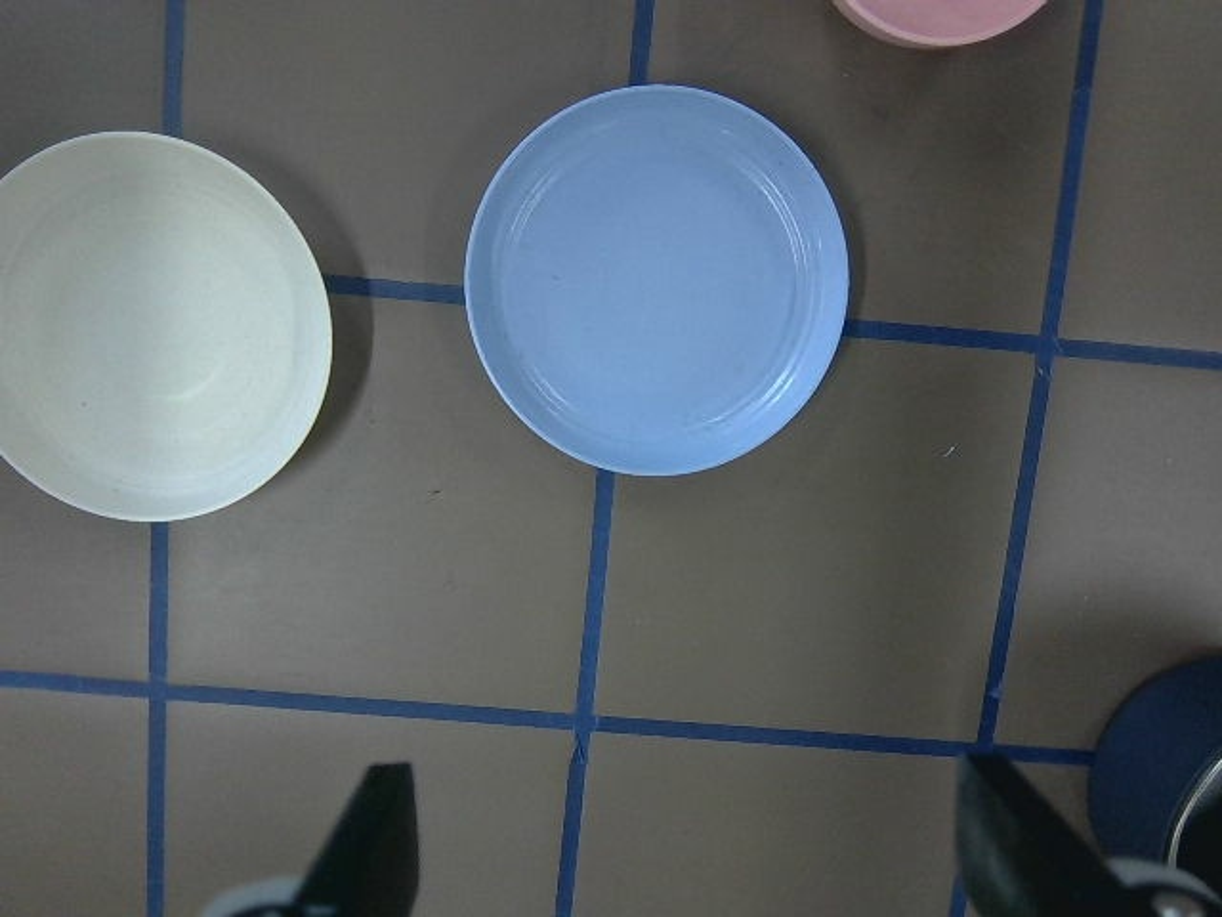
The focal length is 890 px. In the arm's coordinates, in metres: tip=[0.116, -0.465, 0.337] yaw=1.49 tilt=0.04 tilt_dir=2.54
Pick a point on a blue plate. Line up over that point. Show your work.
Blue plate: at (659, 258)
Going straight down, the gripper lands at: (625, 514)
Gap right in the picture ≈ 0.021 m
Gap up in the picture ≈ 0.141 m
Picture right, in the arm's axes = (cos(yaw), sin(yaw)) = (cos(1.49), sin(1.49)) = (0.081, 0.997)
Picture up, in the arm's axes = (-sin(yaw), cos(yaw)) = (-0.997, 0.081)
Move = gap right × picture right + gap up × picture up = 0.021 × (0.081, 0.997) + 0.141 × (-0.997, 0.081) = (-0.139, 0.032) m
Goal = tip + move = (0.116, -0.465) + (-0.139, 0.032) = (-0.023, -0.433) m
Length of the move = √((-0.139)² + 0.032²) = 0.143 m
Lined up to begin with (within 0.02 m)? 0.143 ≥ 0.02, so no
